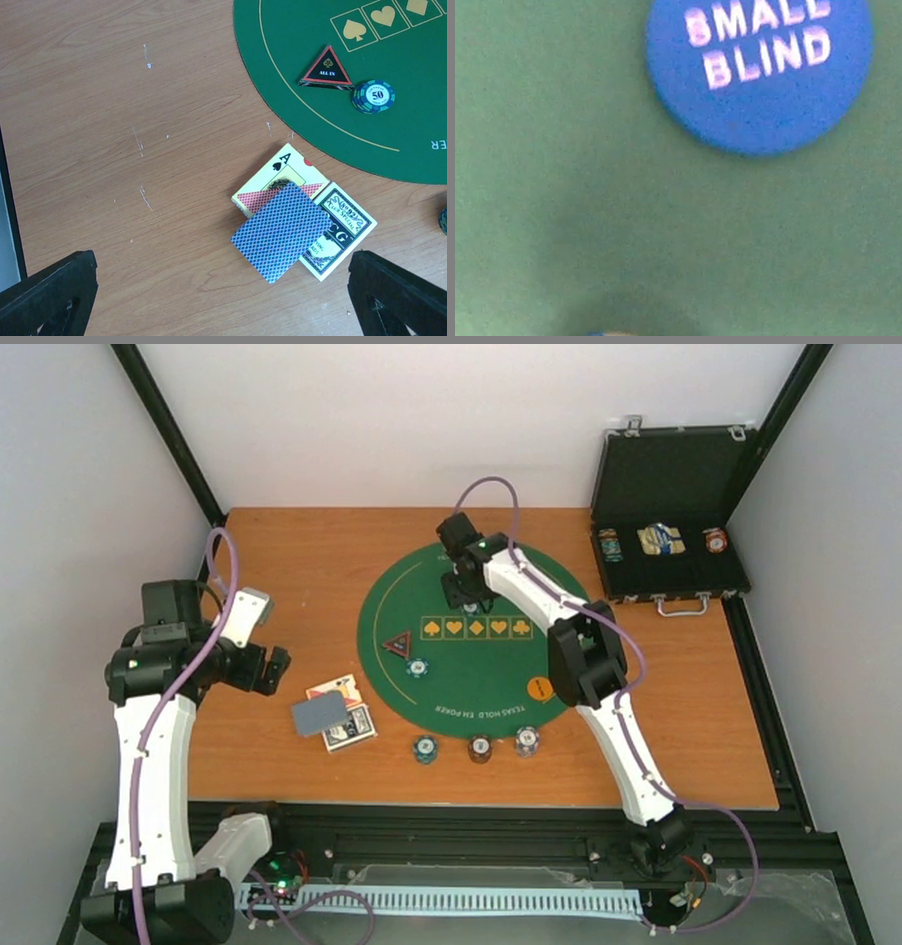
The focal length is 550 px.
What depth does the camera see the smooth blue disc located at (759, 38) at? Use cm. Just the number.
11.9
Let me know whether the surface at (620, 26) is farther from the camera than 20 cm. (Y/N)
N
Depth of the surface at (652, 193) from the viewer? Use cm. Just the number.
12.1
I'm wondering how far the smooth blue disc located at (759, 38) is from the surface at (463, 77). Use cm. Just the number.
6.4
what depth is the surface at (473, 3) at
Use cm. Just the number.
11.5
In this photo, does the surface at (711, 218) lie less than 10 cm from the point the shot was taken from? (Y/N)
N
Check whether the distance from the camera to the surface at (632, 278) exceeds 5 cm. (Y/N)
Y
